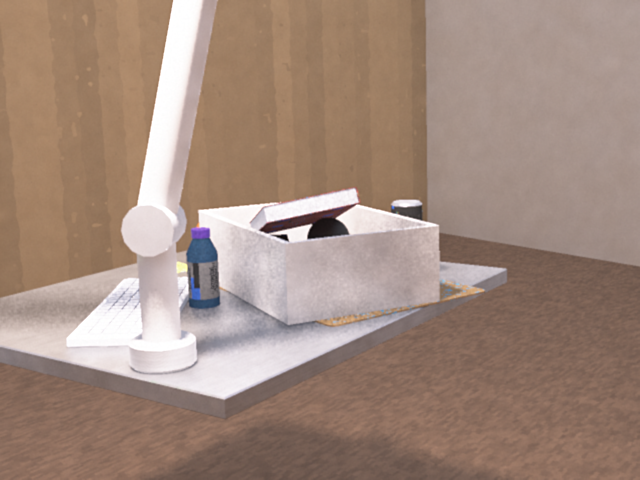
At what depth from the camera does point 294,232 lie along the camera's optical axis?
1.751m

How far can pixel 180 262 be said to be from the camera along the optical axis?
1.835m

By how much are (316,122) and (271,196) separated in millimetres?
518

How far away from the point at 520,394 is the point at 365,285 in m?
1.800

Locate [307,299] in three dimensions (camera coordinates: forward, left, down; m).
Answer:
(1.365, 0.018, 0.087)

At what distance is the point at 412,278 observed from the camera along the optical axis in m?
1.439

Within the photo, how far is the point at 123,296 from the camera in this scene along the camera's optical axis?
1499 mm

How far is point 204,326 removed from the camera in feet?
4.504

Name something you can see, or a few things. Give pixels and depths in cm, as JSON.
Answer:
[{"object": "book", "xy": [304, 211], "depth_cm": 146.7}]

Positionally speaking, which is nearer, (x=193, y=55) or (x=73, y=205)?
(x=193, y=55)

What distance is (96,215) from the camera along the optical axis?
4649mm

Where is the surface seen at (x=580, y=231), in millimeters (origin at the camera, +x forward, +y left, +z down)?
(5123, -1424, -46)

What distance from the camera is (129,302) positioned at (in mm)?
1461

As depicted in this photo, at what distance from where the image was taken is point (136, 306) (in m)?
1.443

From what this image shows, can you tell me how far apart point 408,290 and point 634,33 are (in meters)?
3.732

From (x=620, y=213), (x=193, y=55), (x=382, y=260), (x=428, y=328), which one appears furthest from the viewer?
(x=620, y=213)

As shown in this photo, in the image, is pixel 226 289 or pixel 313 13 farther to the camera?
pixel 313 13

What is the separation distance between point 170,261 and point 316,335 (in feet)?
0.839
